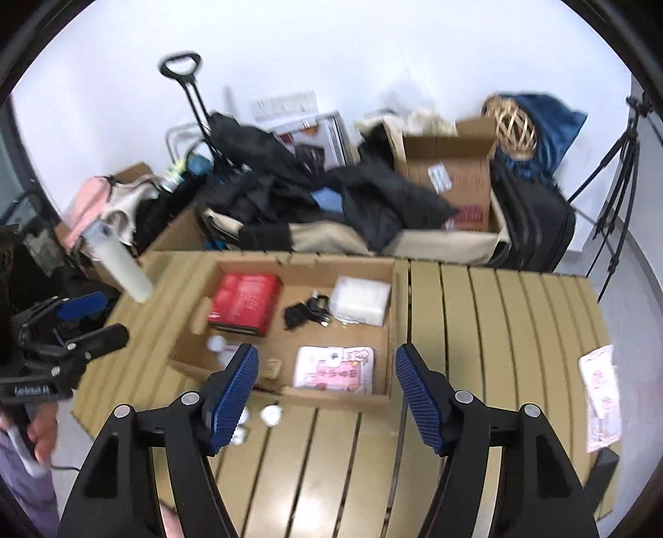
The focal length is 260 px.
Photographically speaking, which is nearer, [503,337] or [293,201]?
[503,337]

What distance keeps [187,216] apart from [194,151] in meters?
0.262

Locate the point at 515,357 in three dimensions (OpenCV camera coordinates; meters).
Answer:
(0.295, 0.120, 0.307)

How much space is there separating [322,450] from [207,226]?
0.647 m

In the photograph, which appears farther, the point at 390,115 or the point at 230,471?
the point at 390,115

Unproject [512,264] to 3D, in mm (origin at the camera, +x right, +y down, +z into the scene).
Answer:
(378, -35, 421)

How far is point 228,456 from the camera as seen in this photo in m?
0.279

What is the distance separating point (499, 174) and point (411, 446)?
24.85 inches

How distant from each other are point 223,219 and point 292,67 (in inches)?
22.94

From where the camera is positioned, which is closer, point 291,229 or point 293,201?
point 291,229

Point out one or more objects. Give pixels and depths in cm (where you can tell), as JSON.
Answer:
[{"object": "pink leaflet", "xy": [601, 397]}, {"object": "shallow cardboard box", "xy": [394, 298], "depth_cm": 34.3}, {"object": "red box", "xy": [245, 304], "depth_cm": 40.2}, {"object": "white tube", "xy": [124, 265], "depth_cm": 42.5}, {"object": "slatted tan table", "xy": [497, 315], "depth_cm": 36.0}, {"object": "white packet", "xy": [361, 300], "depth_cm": 37.3}]

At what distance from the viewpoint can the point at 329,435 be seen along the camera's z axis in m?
0.292

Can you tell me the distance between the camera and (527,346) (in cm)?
31.2

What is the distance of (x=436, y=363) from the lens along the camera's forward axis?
1.091 ft

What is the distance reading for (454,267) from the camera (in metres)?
0.438

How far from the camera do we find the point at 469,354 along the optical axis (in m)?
0.329

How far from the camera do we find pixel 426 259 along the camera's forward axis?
46.0cm

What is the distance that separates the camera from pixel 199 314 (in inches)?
15.47
